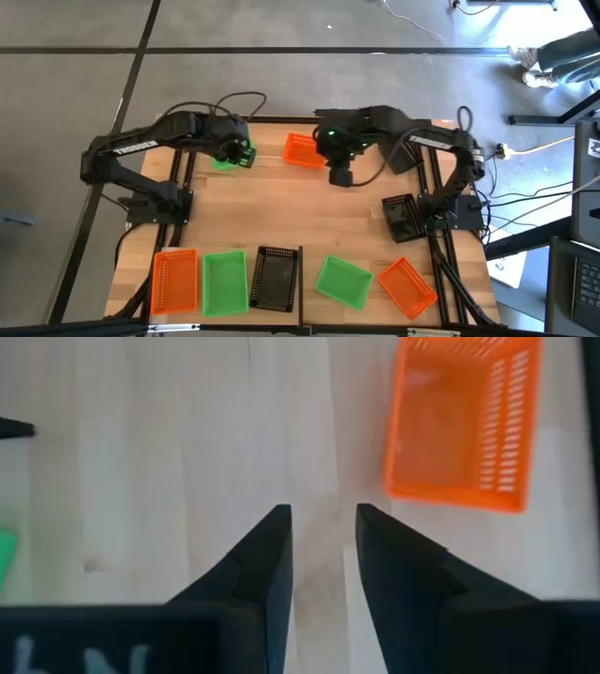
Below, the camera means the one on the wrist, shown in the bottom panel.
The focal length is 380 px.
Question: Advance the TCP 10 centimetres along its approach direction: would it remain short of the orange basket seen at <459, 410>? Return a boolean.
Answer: true

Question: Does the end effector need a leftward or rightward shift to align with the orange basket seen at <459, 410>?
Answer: right

